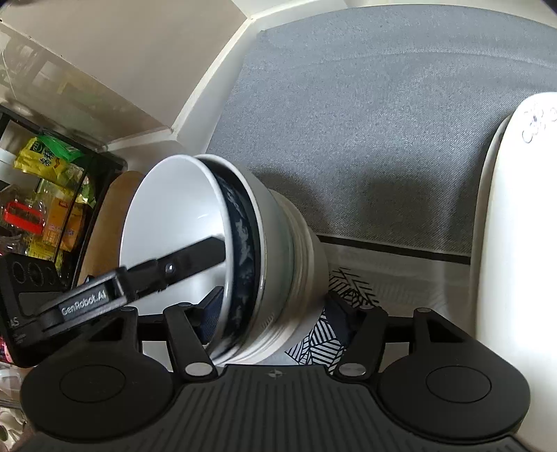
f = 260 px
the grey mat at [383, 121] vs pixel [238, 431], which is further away The grey mat at [383, 121].
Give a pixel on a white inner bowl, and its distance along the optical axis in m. [174, 225], 0.16 metres
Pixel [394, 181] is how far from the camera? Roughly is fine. 0.16 metres.
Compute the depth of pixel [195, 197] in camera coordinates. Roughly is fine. 0.16 metres.
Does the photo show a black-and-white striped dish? Yes.
